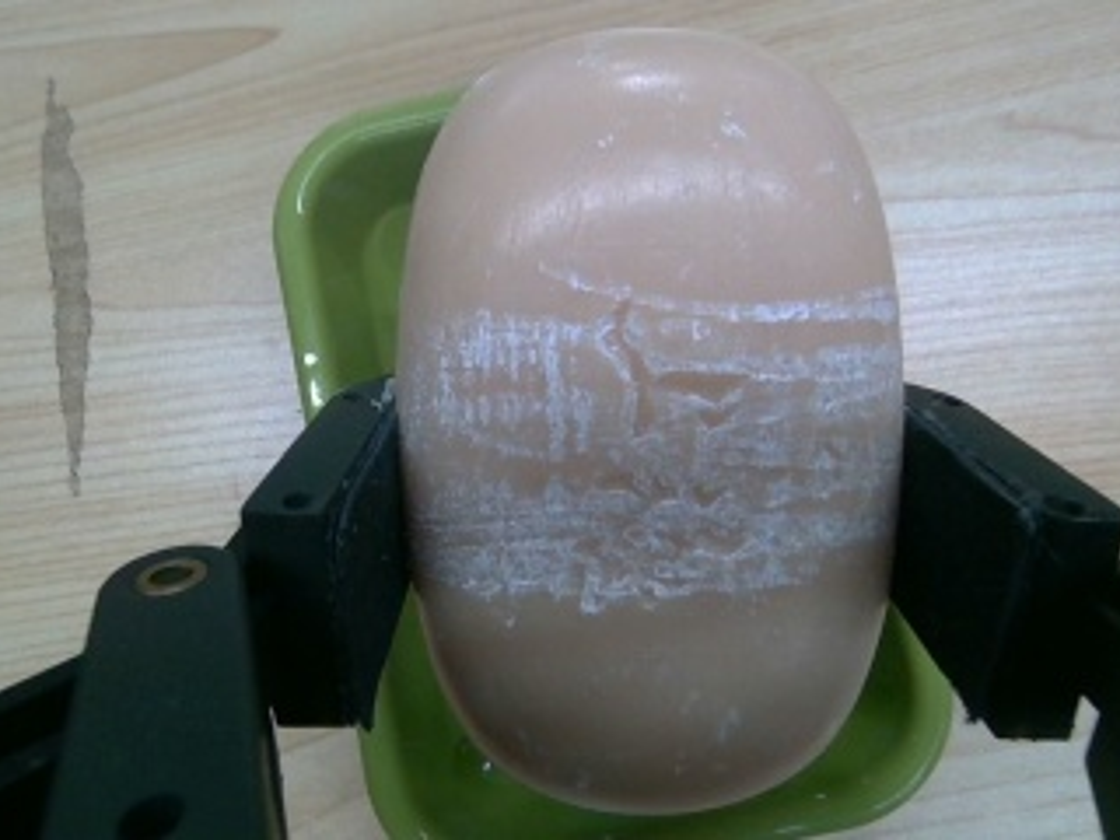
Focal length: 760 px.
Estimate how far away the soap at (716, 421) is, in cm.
7.3
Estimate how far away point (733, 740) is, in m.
0.075
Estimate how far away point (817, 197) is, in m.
0.069
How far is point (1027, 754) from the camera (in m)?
0.147
